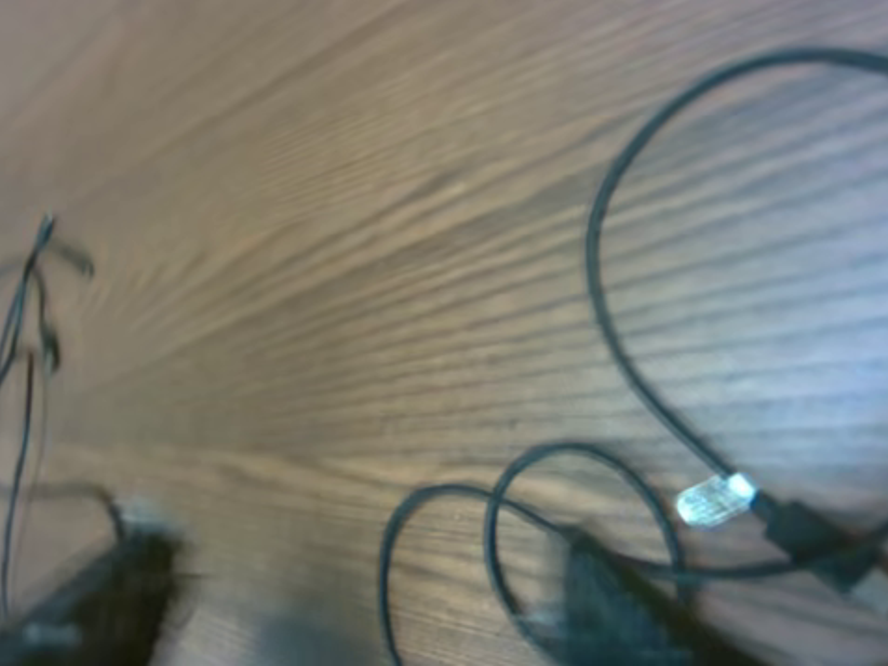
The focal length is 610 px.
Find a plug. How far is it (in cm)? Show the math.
Pixel: (799, 529)
Opposite edges: (819, 578), (847, 532)
Size in pixels = √((847 − 819)² + (578 − 532)²) = 54 px
Real size ≈ 1.4 cm
Distance = focal length × real size / size in pixels = 610 × 1.4 / 54 = 15.8 cm
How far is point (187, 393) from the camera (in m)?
0.36
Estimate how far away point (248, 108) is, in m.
0.36
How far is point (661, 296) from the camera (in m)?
0.19
